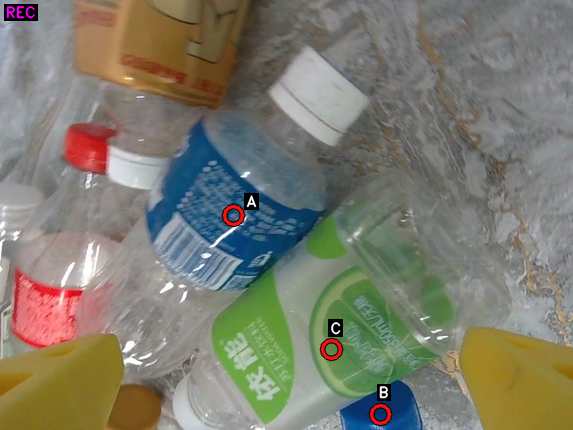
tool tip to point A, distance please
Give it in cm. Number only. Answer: 4.6
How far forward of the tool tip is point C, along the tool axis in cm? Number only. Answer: 1.3
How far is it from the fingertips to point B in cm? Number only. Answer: 5.7
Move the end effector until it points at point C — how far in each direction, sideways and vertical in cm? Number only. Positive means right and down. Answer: 1.3, 1.4
